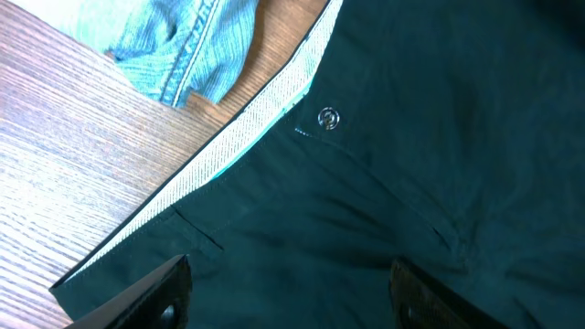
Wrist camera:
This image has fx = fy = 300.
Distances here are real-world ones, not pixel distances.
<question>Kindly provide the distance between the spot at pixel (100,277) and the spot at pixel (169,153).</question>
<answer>Around 4.0 inches.</answer>
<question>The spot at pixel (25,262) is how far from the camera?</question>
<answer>Around 8.3 inches.</answer>
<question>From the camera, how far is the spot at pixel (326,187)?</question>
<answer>Around 8.7 inches.</answer>
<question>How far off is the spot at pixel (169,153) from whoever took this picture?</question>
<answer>Around 8.2 inches.</answer>
